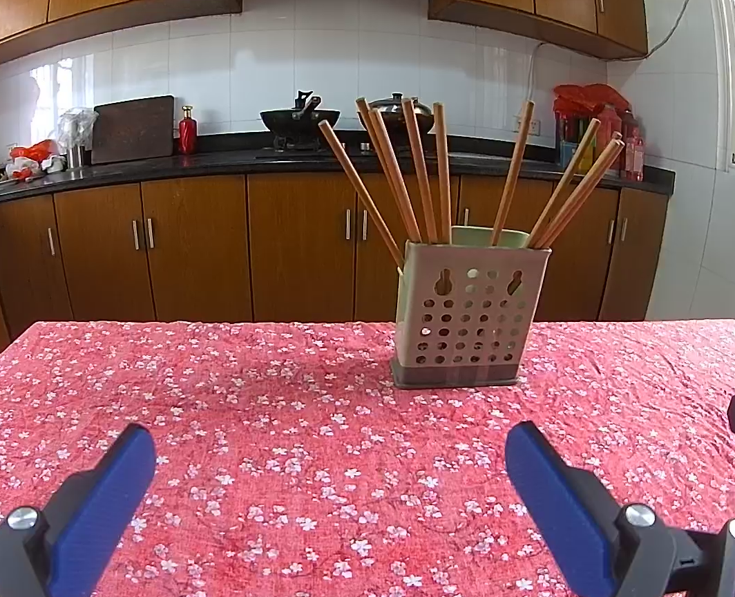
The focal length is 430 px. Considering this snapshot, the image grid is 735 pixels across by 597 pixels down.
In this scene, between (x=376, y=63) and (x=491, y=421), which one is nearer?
(x=491, y=421)

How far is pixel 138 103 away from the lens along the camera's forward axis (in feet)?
5.222

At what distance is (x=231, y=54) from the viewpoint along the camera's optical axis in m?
1.643

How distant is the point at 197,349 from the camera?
1.427 ft

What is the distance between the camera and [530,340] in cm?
50.2

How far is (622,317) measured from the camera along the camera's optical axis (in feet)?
6.093

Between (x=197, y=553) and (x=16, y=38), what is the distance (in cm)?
211.3

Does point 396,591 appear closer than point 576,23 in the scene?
Yes

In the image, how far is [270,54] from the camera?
1676 mm

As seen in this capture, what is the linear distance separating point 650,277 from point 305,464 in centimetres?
212.6

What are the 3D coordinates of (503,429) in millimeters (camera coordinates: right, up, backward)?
(119, -111, -341)

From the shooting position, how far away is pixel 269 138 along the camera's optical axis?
180.6 cm

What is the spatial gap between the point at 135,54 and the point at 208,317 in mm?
1332

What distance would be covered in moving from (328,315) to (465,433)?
127.2 centimetres

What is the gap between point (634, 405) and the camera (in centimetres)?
37.3

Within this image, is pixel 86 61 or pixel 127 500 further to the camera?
pixel 86 61

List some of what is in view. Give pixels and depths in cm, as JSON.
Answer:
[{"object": "perforated beige holder", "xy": [470, 313], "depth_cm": 37.2}]

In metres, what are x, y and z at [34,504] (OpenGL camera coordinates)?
(-0.233, -0.146, -0.206)
